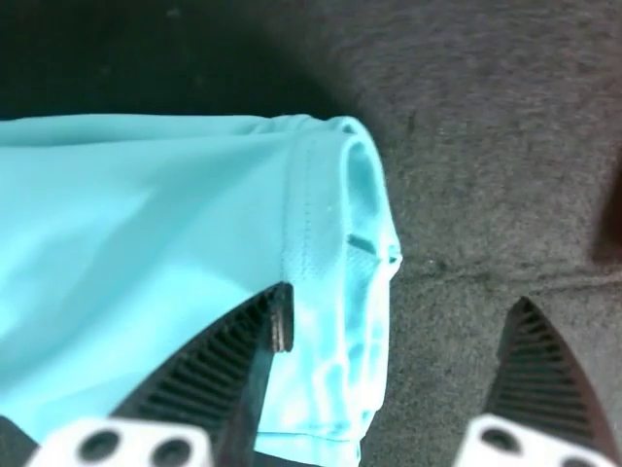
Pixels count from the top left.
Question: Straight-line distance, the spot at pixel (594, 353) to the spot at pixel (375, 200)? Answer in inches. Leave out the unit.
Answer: 5.1

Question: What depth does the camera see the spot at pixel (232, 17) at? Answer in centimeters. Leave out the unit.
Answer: 16.3

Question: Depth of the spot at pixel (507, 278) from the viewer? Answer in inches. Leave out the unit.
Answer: 7.4

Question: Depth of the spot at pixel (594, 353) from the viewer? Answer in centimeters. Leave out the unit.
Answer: 19.6

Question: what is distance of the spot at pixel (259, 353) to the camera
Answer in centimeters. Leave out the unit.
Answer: 10.8

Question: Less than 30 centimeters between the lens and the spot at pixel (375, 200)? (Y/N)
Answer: Y.

